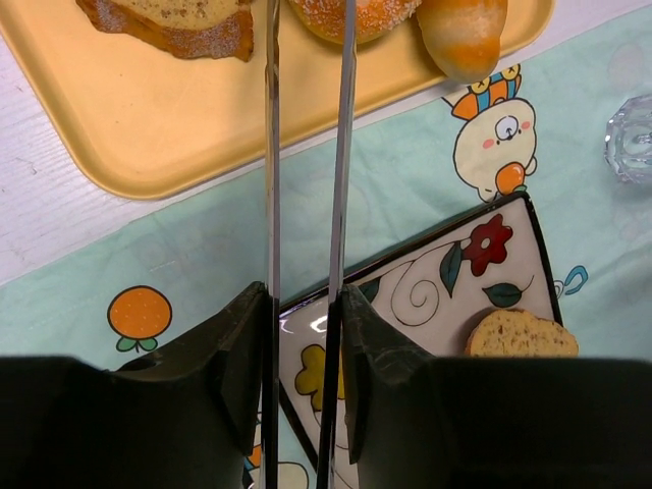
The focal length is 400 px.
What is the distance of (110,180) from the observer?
210mm

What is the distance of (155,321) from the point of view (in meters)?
0.24

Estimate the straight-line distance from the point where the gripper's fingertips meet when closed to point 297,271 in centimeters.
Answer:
10.6

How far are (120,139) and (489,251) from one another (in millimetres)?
244

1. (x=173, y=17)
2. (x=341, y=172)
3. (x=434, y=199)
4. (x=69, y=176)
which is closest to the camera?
(x=173, y=17)

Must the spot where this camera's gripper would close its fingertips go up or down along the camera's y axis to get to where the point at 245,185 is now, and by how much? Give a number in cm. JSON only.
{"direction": "up", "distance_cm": 5.4}

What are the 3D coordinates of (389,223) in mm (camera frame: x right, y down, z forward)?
(47, -16, 267)

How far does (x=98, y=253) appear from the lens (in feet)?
0.72

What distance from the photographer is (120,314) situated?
0.23 m

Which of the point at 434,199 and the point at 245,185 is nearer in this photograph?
the point at 245,185

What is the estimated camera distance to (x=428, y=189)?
0.27 meters

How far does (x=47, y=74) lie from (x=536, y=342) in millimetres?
342

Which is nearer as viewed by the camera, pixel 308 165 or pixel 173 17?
pixel 173 17

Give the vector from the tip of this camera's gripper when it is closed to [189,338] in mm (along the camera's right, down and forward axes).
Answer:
(-24, 4, -57)

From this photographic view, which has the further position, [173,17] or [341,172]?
[341,172]

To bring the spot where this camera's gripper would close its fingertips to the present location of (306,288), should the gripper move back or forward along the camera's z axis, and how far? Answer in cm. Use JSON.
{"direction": "forward", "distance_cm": 10.9}

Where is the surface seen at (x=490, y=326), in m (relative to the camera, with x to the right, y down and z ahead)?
(0.119, 0.054, 0.275)

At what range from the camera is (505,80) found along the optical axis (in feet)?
0.88

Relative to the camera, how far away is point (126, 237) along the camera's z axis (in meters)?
0.22

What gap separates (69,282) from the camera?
0.22 meters

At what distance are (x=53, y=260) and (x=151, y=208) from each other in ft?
0.19

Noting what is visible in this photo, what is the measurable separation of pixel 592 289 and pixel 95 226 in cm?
37.2

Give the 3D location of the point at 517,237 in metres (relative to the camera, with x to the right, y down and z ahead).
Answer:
(0.141, -0.007, 0.282)

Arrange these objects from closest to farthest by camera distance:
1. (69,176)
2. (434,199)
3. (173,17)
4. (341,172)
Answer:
(173,17) < (69,176) < (341,172) < (434,199)

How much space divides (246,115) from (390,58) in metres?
0.10

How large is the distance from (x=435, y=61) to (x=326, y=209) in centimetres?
10.7

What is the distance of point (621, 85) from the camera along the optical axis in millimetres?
297
